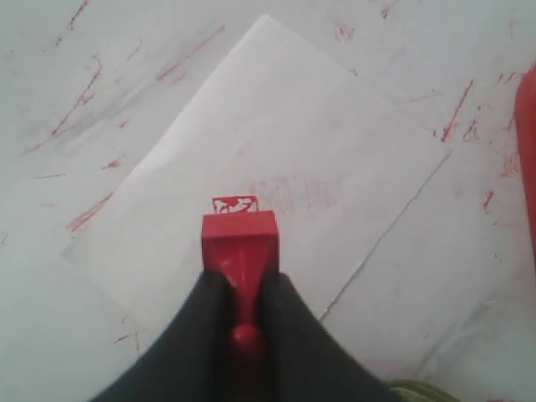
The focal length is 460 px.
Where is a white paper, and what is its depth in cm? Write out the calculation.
Position in the image: (268, 158)
Edge pixels: (168, 129), (349, 281)
Span in the image = sqrt((349 - 168)**2 + (281 - 129)**2) = 236 px
Physical span ~ 10.4 cm
Distance from the camera = focal length * physical span / span in the image = 460 * 10.4 / 236 = 20.3 cm
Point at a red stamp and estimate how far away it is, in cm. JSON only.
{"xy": [238, 239], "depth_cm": 11.3}
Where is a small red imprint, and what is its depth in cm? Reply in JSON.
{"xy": [232, 203], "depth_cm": 20.2}
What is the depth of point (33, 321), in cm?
19.7
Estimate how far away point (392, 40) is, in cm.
21.0
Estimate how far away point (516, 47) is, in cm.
20.8
